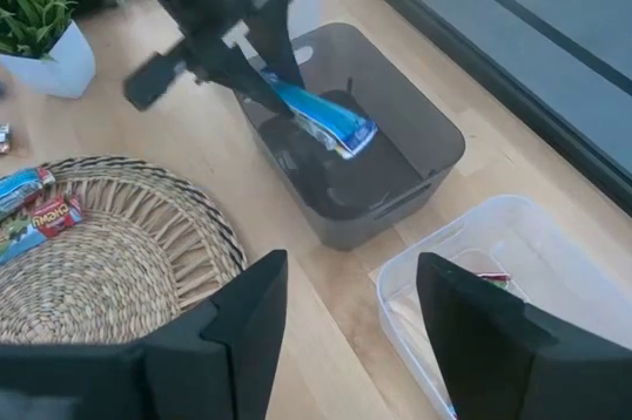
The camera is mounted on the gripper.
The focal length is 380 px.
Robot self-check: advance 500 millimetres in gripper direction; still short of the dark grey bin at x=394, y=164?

no

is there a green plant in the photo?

yes, there's a green plant in the top left corner.

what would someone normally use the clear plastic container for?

it's normally used for storing and organizing small items.

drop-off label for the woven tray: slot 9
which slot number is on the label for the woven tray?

slot 9

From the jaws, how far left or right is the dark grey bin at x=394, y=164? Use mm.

70 millimetres right

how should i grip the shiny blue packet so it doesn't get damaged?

gently, without squeezing hard

